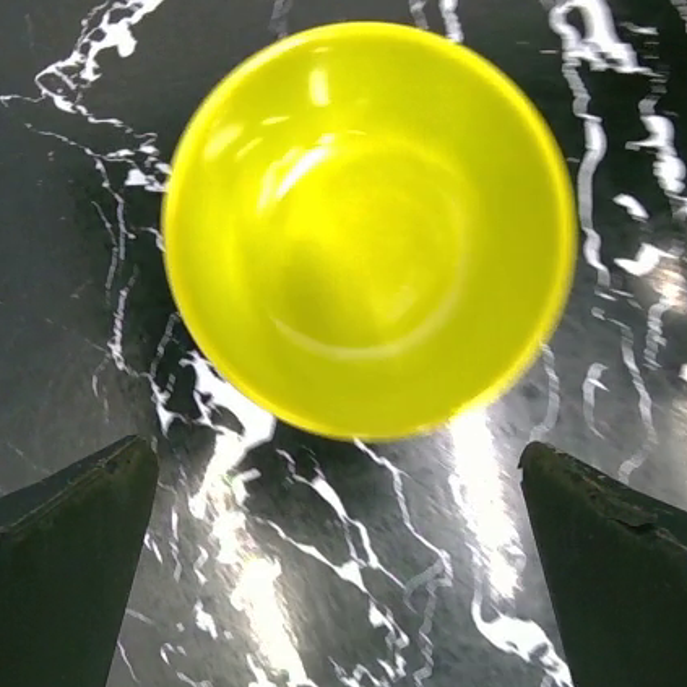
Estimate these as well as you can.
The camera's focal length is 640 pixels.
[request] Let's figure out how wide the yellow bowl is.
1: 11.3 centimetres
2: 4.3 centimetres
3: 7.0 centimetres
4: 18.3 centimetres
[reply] 1
